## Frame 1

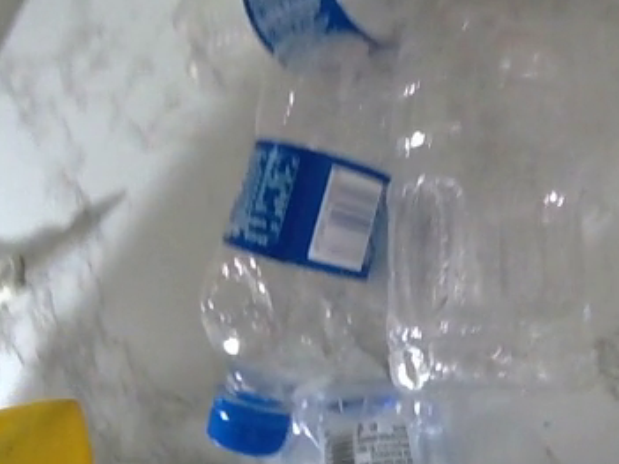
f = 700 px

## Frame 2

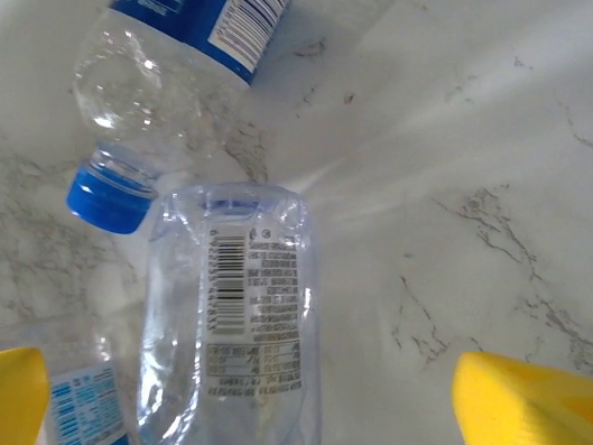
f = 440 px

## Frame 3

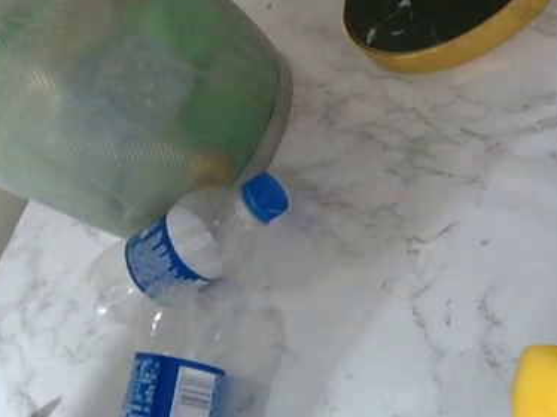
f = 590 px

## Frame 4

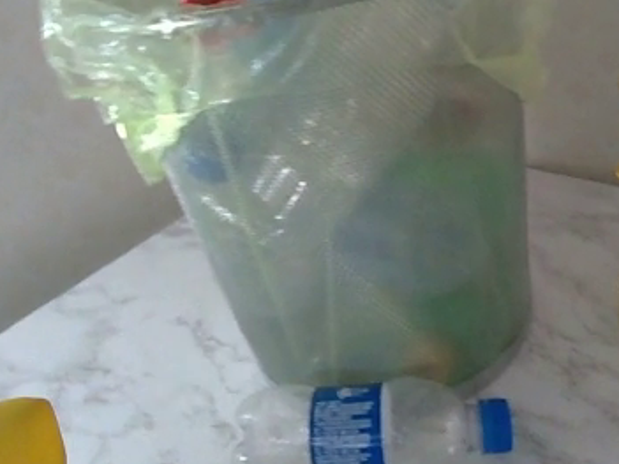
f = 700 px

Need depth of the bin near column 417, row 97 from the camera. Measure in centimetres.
33.3
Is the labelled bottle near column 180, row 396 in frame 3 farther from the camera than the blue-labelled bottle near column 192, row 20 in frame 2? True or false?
true
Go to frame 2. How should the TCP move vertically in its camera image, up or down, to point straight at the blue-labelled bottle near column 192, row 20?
up
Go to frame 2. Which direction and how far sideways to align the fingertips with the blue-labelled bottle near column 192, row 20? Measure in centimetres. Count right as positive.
-1.8
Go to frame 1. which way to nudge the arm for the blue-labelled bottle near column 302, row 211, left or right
left
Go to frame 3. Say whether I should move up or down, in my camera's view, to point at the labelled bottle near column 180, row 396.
down
